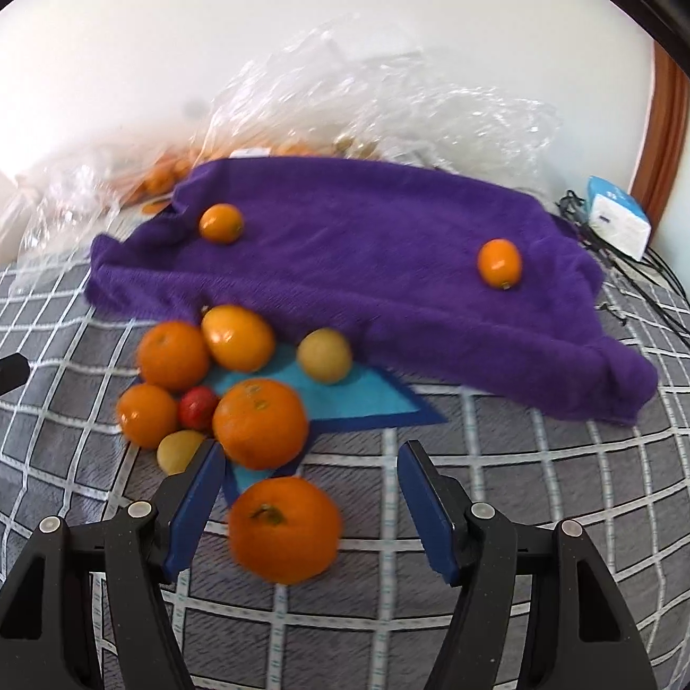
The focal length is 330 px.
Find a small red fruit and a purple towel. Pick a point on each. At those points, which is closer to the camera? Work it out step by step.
Small red fruit: pixel (198, 407), depth ≈ 14.2 cm
Purple towel: pixel (358, 265), depth ≈ 21.7 cm
Compare the depths: 14.2 < 21.7
Closer: small red fruit
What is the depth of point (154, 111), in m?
0.339
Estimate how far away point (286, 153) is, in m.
0.300
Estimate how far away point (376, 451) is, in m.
0.144
